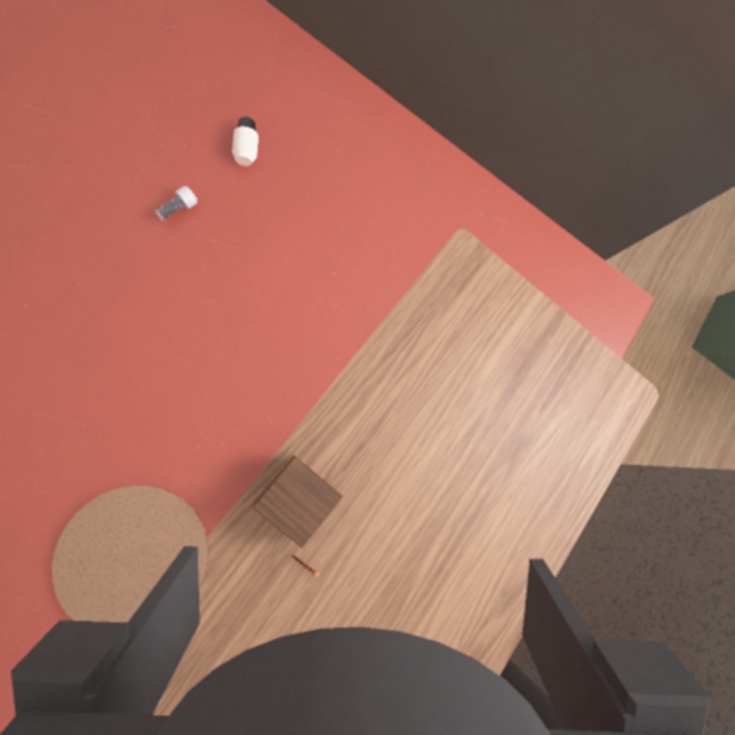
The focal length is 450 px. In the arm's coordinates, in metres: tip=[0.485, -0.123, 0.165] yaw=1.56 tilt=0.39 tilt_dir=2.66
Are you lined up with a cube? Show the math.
Cube: at (297, 502)
Where the gripper would land: (313, 503)
Offset right in the image ≈ -0.011 m
Offset up in the image ≈ 0.000 m
Image right, in the arm's axes = (cos(yaw), sin(yaw)) = (cos(1.56), sin(1.56)) = (0.011, 1.000)
Image up, in the arm's axes = (-sin(yaw), cos(yaw)) = (-1.000, 0.011)
Move = offset right × image right + offset up × image up = -0.011 × (0.011, 1.000) + 0.000 × (-1.000, 0.011) = (0.000, -0.011) m
Target = tip + move = (0.485, -0.123) + (0.000, -0.011) = (0.485, -0.134) m
Distance to move = √(0.000² + (-0.011)²) = 0.011 m
Lined up (within 0.02 m)? 0.011 < 0.02, so yes
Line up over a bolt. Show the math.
Bolt: at (305, 566)
Where the gripper would land: (313, 503)
Offset right in the image ≈ 0.000 m
Offset up in the image ≈ -0.052 m
Image right, in the arm's axes = (cos(yaw), sin(yaw)) = (cos(1.56), sin(1.56)) = (0.011, 1.000)
Image up, in the arm's axes = (-sin(yaw), cos(yaw)) = (-1.000, 0.011)
Move = offset right × image right + offset up × image up = 0.000 × (0.011, 1.000) + (-0.052) × (-1.000, 0.011) = (0.052, -0.001) m
Target = tip + move = (0.485, -0.123) + (0.052, -0.001) = (0.537, -0.124) m
Distance to move = √(0.052² + (-0.001)²) = 0.052 m
Lined up before moving (within 0.02 m)? 0.052 ≥ 0.02, so no
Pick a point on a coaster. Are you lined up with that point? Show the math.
Coaster: at (122, 551)
Where the gripper would land: (313, 503)
Offset right in the image ≈ -0.132 m
Offset up in the image ≈ -0.041 m
Image right, in the arm's axes = (cos(yaw), sin(yaw)) = (cos(1.56), sin(1.56)) = (0.011, 1.000)
Image up, in the arm's axes = (-sin(yaw), cos(yaw)) = (-1.000, 0.011)
Move = offset right × image right + offset up × image up = -0.132 × (0.011, 1.000) + (-0.041) × (-1.000, 0.011) = (0.040, -0.132) m
Target = tip + move = (0.485, -0.123) + (0.040, -0.132) = (0.525, -0.255) m
Distance to move = √(0.040² + (-0.132)²) = 0.138 m
Lined up (within 0.02 m)? 0.138 ≥ 0.02, so no
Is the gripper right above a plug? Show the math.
Plug: at (246, 141)
Where the gripper would land: (313, 503)
Offset right in the image ≈ -0.071 m
Offset up in the image ≈ 0.288 m
Image right, in the arm's axes = (cos(yaw), sin(yaw)) = (cos(1.56), sin(1.56)) = (0.011, 1.000)
Image up, in the arm's axes = (-sin(yaw), cos(yaw)) = (-1.000, 0.011)
Move = offset right × image right + offset up × image up = -0.071 × (0.011, 1.000) + 0.288 × (-1.000, 0.011) = (-0.289, -0.068) m
Target = tip + move = (0.485, -0.123) + (-0.289, -0.068) = (0.196, -0.191) m
Distance to move = √((-0.289)² + (-0.068)²) = 0.297 m
Lined up (within 0.02 m)? 0.297 ≥ 0.02, so no
